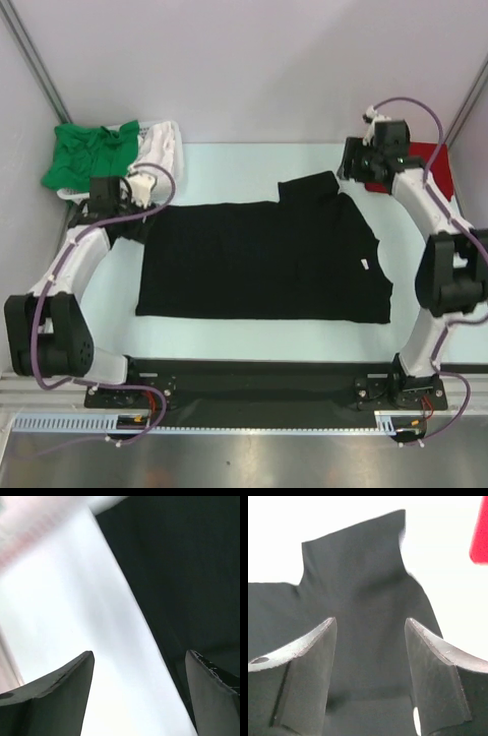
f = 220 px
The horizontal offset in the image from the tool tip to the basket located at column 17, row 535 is 14.3 cm left.
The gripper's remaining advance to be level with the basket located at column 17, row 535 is 16.7 cm.
